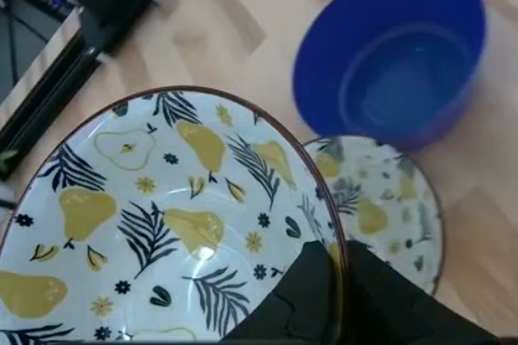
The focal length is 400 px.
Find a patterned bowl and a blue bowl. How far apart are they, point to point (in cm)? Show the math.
Patterned bowl: at (174, 206), depth ≈ 15.0 cm
Blue bowl: at (389, 56), depth ≈ 28.7 cm
Gap across the image ≈ 15.1 cm
Depth gap = 28.7 − 15.0 = 13.7 cm
Distance = √(gap across the image² + depth gap²) = √(15.1² + 13.7²) = 20.4 cm
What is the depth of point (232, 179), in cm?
13.9
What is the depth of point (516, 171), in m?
0.22
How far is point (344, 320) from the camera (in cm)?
9.3
